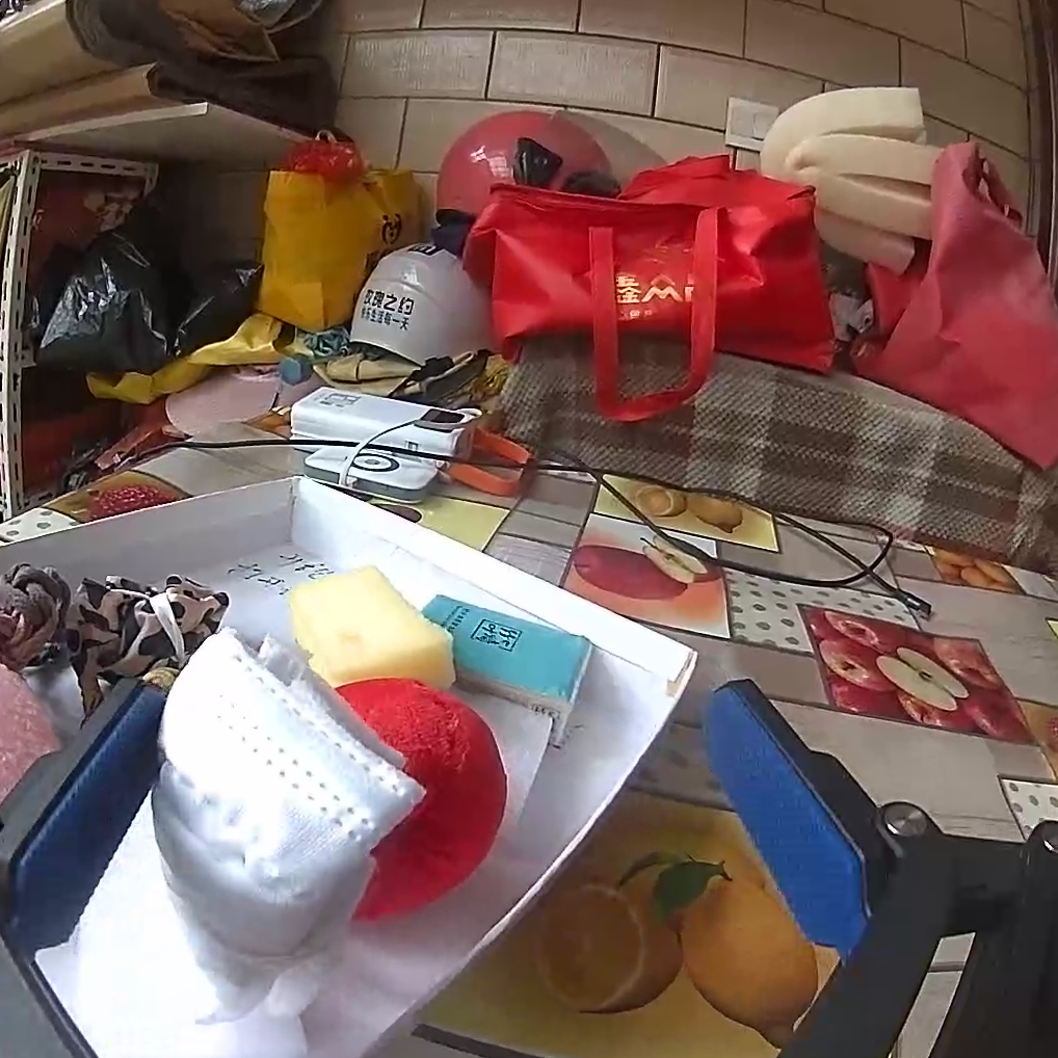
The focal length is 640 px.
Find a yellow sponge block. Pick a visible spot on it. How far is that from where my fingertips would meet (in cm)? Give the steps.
Where the fingertips would meet: pixel (442, 674), depth ≈ 12.9 cm
Yellow sponge block: pixel (368, 625), depth ≈ 21.4 cm
Forward = object depth − fingertip depth = 21.4 − 12.9 = 8.5 cm
Right of the fingertips ≈ -2.4 cm
Down from the fingertips ≈ 0.7 cm
Distance = √(forward² + right² + down²) = √(8.5² + (-2.4)² + 0.7²) = 8.9 cm
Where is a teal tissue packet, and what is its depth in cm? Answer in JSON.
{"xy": [512, 650], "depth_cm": 24.9}
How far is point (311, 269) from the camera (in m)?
0.818
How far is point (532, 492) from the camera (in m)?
0.514
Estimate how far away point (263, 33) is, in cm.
78.1
